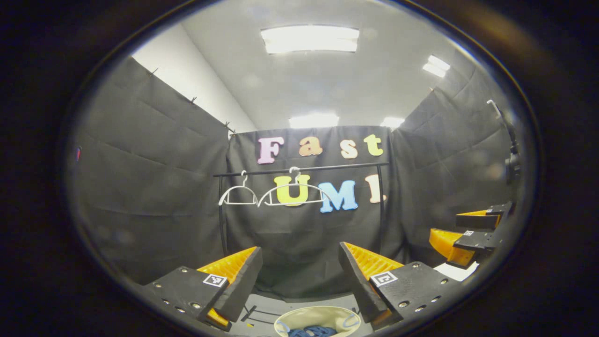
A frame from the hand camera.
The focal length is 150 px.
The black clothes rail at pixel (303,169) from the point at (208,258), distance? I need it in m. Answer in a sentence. The distance separating the black clothes rail at pixel (303,169) and the point at (208,258) is roughly 1.22 m.
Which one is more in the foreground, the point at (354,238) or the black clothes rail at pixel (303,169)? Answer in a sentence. In the comparison between the point at (354,238) and the black clothes rail at pixel (303,169), the closer to the camera is the black clothes rail at pixel (303,169).
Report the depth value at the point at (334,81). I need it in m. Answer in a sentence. The point at (334,81) appears at a camera distance of 2.16 m.
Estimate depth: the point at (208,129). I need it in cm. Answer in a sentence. From the lens, the point at (208,129) is about 136 cm away.
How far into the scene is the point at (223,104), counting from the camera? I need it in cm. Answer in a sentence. The estimated depth of the point at (223,104) from the camera is 208 cm.
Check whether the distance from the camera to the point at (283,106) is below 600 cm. Yes.
